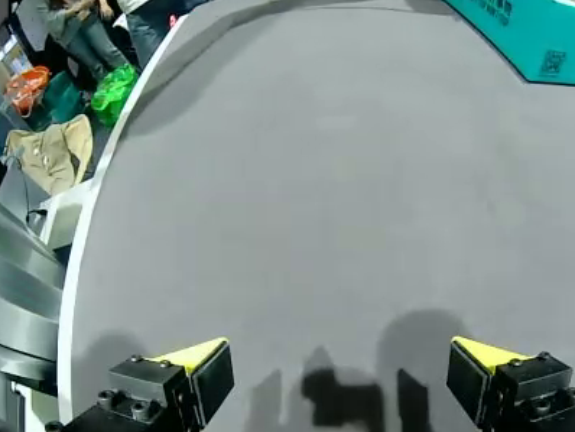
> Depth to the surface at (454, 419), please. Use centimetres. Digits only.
15.5
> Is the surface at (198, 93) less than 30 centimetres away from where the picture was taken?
no
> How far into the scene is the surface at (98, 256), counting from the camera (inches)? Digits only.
12.5
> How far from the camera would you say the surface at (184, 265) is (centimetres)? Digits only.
27.8
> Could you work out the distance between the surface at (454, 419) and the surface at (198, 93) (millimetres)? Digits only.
499
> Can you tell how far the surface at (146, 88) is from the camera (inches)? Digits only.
19.9
